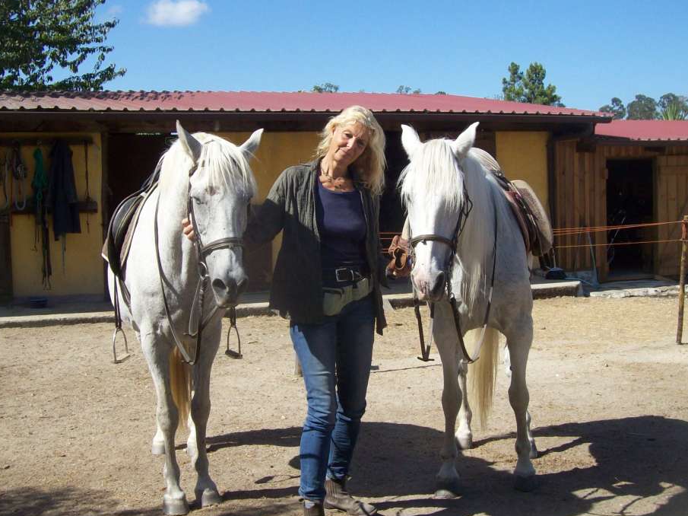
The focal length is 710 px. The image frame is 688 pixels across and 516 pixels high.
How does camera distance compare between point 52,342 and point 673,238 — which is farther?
point 673,238

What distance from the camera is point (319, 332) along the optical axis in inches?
118

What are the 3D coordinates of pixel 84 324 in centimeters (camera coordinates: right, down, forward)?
(-314, 80, 856)

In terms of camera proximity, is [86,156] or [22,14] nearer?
[86,156]

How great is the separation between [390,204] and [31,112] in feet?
21.9

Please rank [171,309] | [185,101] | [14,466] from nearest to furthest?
[171,309] → [14,466] → [185,101]

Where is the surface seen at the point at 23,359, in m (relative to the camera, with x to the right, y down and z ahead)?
(-3.12, 0.99, 6.88)

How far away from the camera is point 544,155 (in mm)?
11694

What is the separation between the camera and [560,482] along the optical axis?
3.80m

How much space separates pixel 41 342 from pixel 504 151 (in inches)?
295

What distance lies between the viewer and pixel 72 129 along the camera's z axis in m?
9.90

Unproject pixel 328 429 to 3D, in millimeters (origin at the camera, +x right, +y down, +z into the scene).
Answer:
(-67, 709, 2968)

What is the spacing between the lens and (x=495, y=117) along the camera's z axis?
10.6 meters

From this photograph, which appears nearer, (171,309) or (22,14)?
(171,309)

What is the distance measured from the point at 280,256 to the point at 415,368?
3616 millimetres

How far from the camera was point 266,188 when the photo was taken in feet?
35.0

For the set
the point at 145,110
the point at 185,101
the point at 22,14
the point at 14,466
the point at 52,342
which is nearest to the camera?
the point at 14,466

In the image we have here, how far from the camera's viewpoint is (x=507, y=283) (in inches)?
144

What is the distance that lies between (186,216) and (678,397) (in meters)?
3.99

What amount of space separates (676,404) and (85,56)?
1865cm

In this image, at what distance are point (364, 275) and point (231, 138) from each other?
8012 millimetres

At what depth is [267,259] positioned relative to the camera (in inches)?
423

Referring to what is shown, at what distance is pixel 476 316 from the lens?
365 centimetres
